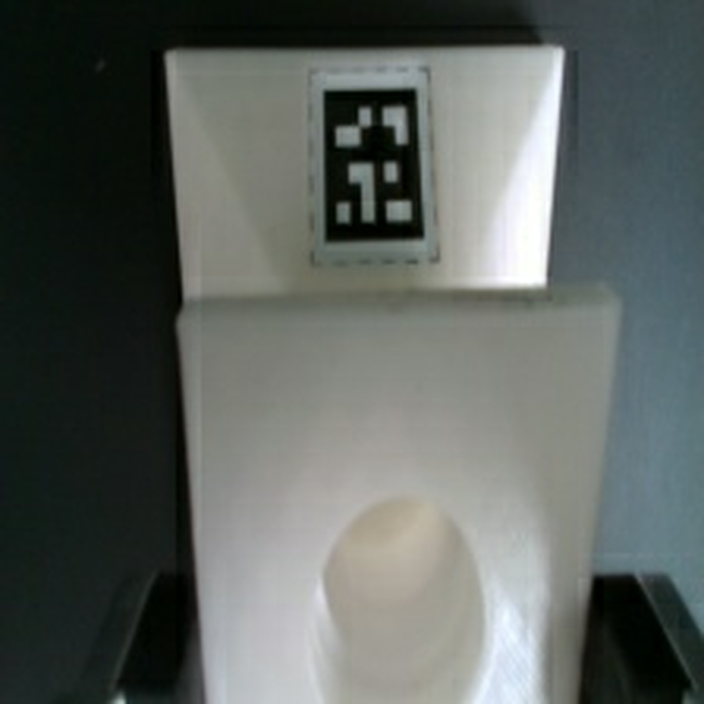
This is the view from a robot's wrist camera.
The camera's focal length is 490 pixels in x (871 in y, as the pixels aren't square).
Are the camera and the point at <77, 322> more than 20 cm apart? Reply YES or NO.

NO

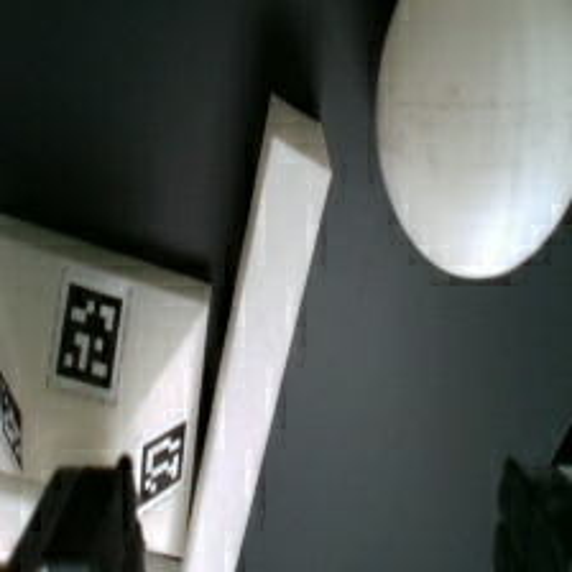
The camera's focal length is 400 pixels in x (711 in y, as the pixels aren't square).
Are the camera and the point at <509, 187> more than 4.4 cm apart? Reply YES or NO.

YES

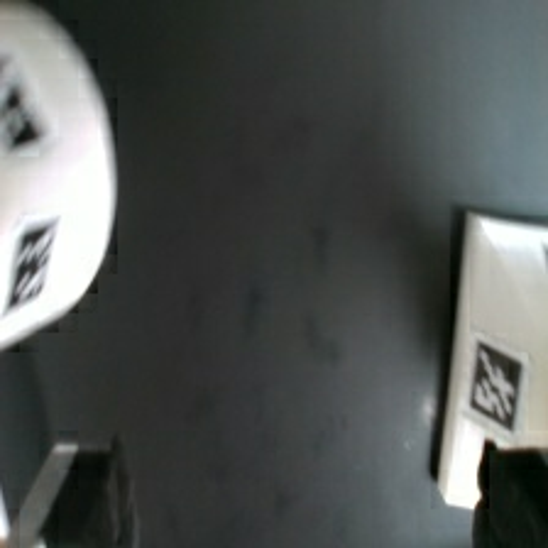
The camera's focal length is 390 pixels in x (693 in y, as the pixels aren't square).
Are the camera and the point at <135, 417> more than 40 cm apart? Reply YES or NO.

NO

